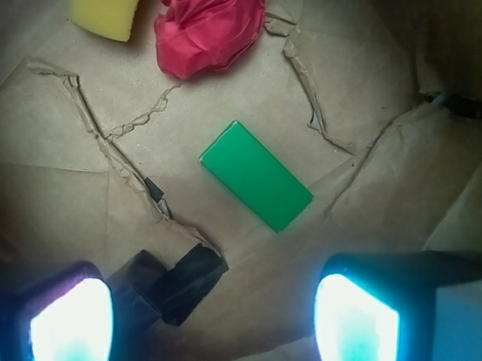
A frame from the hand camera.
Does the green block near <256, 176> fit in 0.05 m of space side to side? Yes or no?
yes
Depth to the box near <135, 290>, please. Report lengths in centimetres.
12.9
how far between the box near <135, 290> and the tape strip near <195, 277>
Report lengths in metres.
0.047
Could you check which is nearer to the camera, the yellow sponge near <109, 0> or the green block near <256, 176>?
yellow sponge
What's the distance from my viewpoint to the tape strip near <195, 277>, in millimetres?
167
